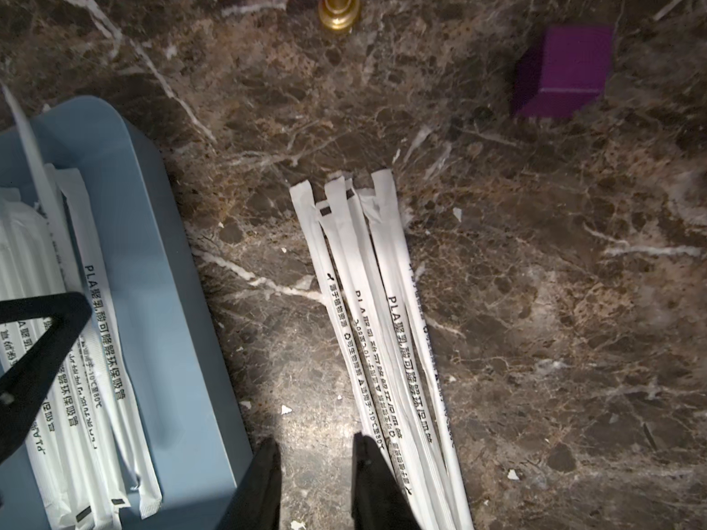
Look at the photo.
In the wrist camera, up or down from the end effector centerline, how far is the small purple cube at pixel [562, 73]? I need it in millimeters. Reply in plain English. Should be 102 mm up.
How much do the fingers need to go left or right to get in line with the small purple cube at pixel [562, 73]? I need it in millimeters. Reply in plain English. 119 mm to the right, approximately.
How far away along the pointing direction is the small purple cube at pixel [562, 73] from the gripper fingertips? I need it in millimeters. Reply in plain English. That'd be 111 mm.
